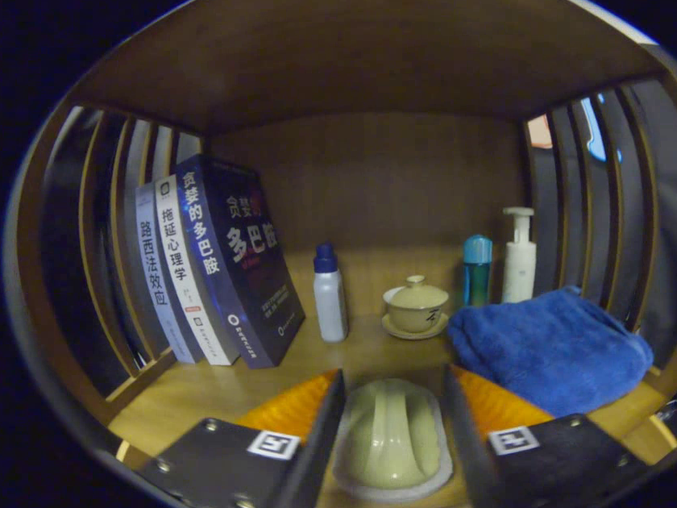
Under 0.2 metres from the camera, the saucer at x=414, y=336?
No.
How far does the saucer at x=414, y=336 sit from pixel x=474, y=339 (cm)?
About 9.5 centimetres, straight-line.
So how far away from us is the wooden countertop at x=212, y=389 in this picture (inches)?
It's roughly 9.0 inches from the lens.
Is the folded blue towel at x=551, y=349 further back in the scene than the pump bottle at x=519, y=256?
No.
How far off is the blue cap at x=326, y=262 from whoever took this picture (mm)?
The depth is 318 millimetres.
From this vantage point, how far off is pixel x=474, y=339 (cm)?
20.6 centimetres or so.
